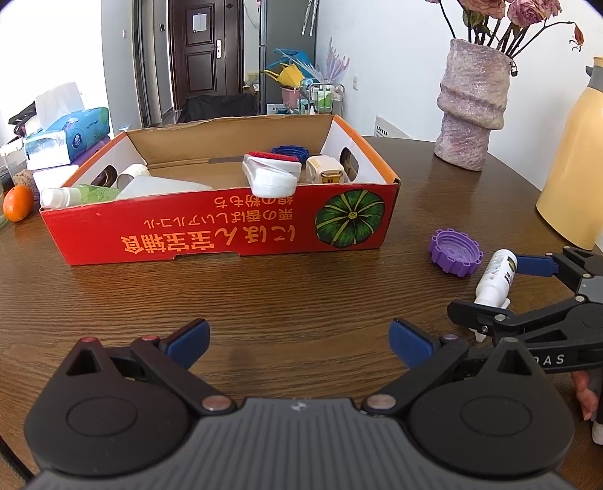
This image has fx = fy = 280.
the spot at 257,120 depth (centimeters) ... 37
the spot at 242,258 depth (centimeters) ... 24
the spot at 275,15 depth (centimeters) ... 200
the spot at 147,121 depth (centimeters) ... 299
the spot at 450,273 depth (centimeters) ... 24
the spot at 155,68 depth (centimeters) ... 284
